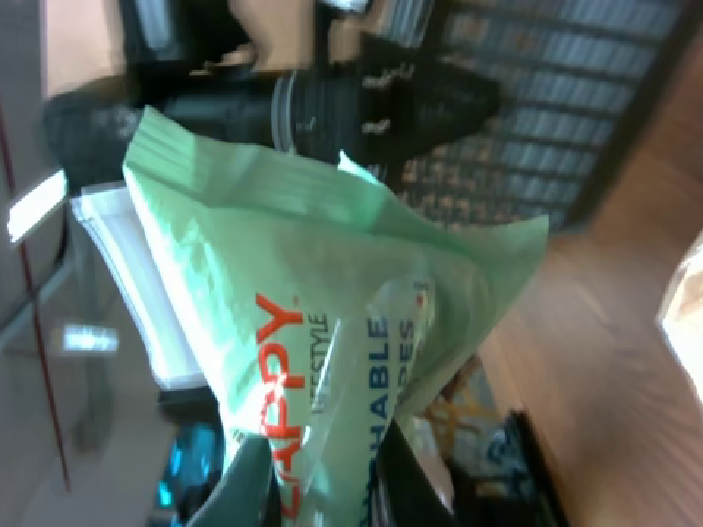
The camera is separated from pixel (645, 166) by 49.1 centimetres.
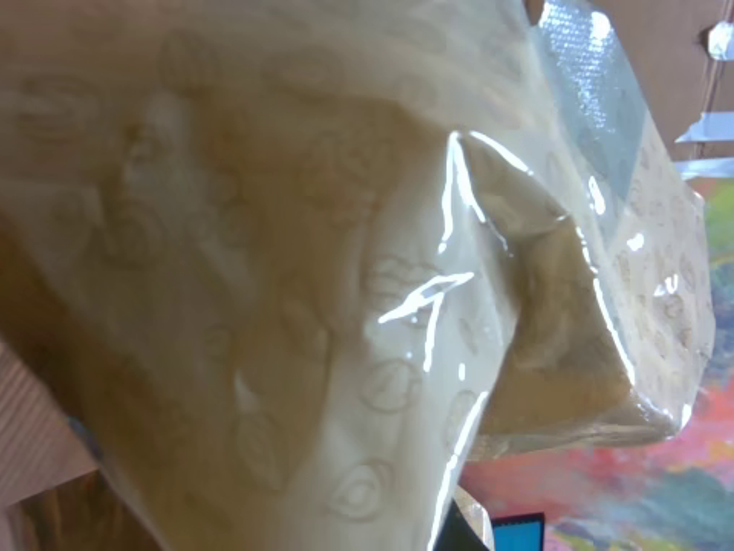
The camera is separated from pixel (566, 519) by 175.2 centimetres.
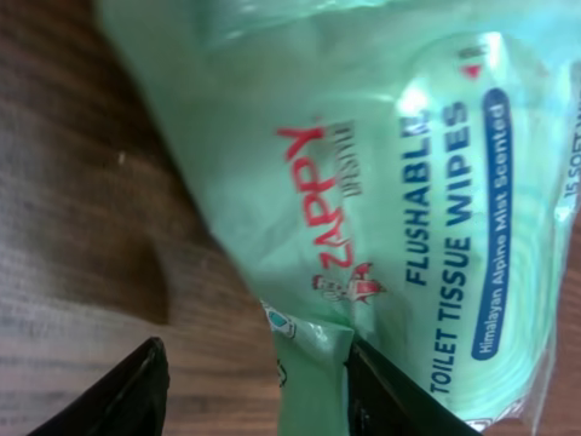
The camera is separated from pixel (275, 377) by 13.1 centimetres.
